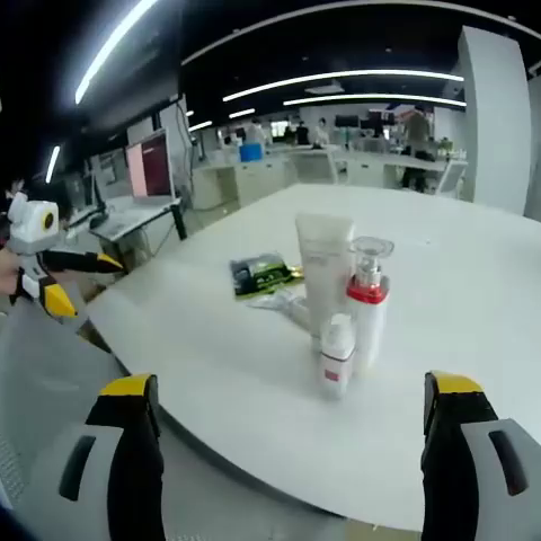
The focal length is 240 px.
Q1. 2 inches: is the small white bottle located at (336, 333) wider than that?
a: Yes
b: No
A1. b

